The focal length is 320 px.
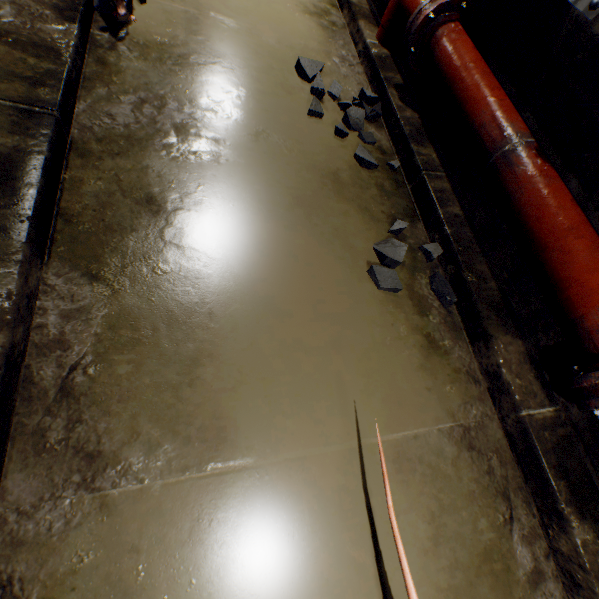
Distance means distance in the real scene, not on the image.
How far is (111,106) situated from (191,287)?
37.8 inches

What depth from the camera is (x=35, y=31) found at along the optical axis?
1288 mm

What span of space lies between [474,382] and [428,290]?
0.45 meters

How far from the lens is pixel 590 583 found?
1045 mm

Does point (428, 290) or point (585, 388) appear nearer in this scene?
point (585, 388)

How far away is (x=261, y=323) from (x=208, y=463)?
1.57 feet

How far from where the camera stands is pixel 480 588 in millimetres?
1038

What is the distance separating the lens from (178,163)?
1393 millimetres

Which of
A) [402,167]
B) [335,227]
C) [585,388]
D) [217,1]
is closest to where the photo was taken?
[585,388]

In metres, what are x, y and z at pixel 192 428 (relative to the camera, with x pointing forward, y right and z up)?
(0.98, -0.32, -0.39)

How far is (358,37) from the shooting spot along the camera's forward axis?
2.33 meters

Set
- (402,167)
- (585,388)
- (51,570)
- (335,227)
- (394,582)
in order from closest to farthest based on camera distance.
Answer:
(51,570) < (394,582) < (585,388) < (335,227) < (402,167)

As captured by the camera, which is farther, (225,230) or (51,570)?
(225,230)

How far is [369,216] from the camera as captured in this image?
5.34 feet

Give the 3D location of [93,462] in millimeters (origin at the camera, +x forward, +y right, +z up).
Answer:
(871, -554, -437)

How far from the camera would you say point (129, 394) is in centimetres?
96

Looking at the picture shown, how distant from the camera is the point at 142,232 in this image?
120 centimetres

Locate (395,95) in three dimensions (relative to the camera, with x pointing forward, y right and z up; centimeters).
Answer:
(200, 61, 130)

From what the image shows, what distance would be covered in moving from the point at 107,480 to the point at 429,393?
1122 mm

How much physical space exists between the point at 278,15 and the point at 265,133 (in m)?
1.29

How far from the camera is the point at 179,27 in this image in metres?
1.82

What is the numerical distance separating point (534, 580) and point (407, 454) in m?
0.58

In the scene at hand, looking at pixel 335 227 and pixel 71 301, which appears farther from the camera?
pixel 335 227
